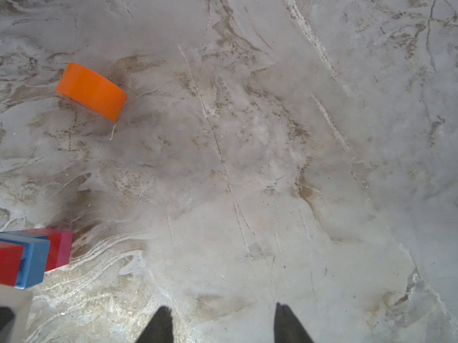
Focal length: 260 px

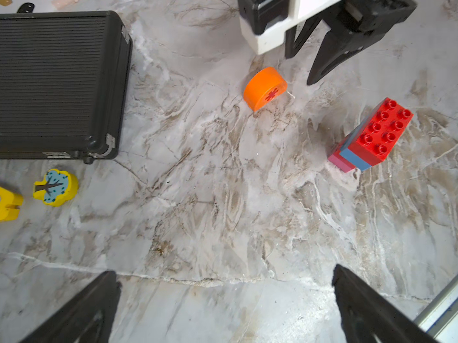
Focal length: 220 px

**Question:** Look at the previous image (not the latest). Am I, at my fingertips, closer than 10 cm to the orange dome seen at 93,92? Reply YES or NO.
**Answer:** NO

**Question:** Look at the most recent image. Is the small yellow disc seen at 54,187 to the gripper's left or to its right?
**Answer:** left

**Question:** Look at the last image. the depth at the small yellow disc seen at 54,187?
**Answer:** roughly 31.1 cm

